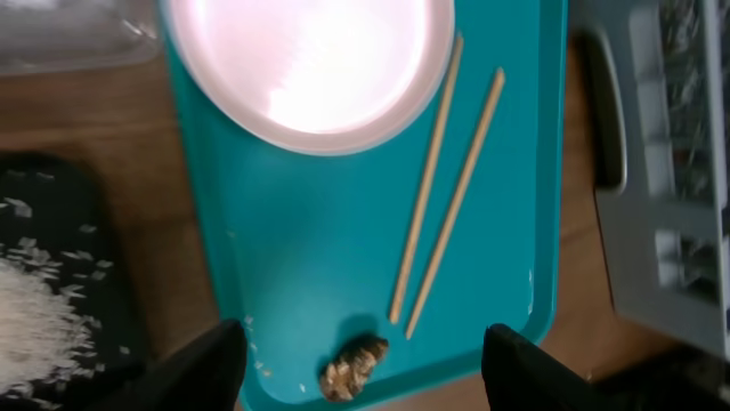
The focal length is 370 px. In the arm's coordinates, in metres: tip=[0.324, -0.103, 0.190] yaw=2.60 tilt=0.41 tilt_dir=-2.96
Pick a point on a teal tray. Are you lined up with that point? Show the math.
Teal tray: at (305, 216)
Going straight down, the gripper lands at: (284, 204)
Offset right in the picture ≈ 0.015 m
Offset up in the picture ≈ -0.010 m
Picture right, in the arm's axes = (cos(yaw), sin(yaw)) = (cos(2.60), sin(2.60)) = (-0.857, 0.516)
Picture up, in the arm's axes = (-sin(yaw), cos(yaw)) = (-0.516, -0.857)
Move = offset right × picture right + offset up × picture up = 0.015 × (-0.857, 0.516) + (-0.010) × (-0.516, -0.857) = (-0.008, 0.016) m
New position = tip + move = (0.324, -0.103) + (-0.008, 0.016) = (0.316, -0.087) m
Length of the move = √((-0.008)² + 0.016²) = 0.018 m
Lined up (within 0.02 m)? 0.018 < 0.02, so yes
